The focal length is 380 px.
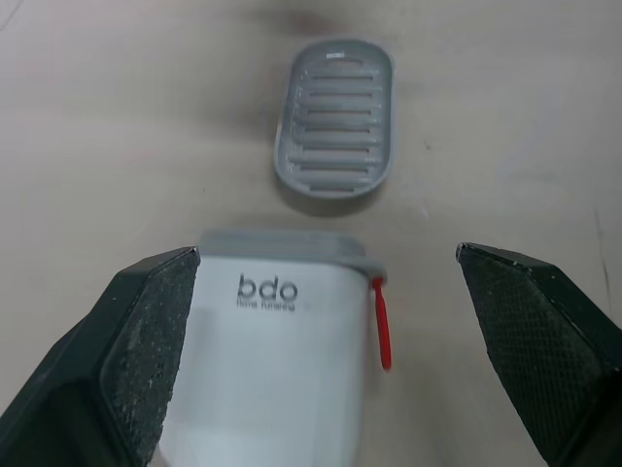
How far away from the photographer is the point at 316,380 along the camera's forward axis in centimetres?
11.0

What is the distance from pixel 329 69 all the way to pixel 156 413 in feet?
0.614

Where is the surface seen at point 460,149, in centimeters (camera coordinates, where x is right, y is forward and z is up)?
(6.9, 17.8, 3.9)

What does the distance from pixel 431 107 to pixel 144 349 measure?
0.173 meters

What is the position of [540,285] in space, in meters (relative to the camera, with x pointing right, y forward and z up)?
(0.042, 0.070, -0.010)

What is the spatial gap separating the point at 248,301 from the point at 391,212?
0.079 m

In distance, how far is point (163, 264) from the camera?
0.080 meters

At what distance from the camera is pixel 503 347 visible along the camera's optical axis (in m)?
0.082

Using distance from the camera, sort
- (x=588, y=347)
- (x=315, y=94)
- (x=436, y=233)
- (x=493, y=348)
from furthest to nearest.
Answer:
1. (x=315, y=94)
2. (x=436, y=233)
3. (x=493, y=348)
4. (x=588, y=347)

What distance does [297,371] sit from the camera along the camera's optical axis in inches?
4.37

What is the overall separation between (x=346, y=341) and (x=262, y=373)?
0.026m

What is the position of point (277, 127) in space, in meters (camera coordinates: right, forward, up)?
(-0.017, 0.189, 0.052)

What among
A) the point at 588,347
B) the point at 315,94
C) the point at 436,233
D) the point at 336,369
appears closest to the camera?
the point at 588,347

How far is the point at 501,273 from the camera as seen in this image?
0.082 meters

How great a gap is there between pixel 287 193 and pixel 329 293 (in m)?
0.072

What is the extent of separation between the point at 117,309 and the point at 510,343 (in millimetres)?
77

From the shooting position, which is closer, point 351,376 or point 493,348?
point 493,348

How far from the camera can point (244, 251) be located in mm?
128

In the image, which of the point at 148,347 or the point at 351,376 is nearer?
the point at 148,347

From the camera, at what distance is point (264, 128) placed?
0.197m

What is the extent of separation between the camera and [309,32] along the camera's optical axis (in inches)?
8.79

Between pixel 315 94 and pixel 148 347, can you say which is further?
pixel 315 94

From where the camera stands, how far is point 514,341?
0.254 feet
